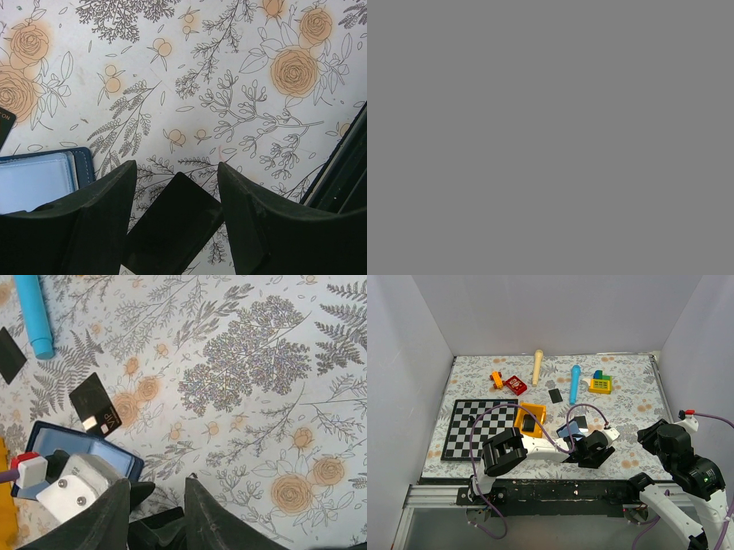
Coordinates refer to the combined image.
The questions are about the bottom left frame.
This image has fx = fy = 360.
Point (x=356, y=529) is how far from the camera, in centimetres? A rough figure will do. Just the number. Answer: 33
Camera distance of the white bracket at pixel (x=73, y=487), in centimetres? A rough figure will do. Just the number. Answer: 22
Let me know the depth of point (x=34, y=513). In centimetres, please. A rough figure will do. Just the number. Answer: 49
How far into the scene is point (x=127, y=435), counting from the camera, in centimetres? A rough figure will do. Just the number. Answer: 44
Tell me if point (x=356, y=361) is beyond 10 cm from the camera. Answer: Yes.
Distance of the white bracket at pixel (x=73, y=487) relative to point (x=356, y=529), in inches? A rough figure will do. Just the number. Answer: 10
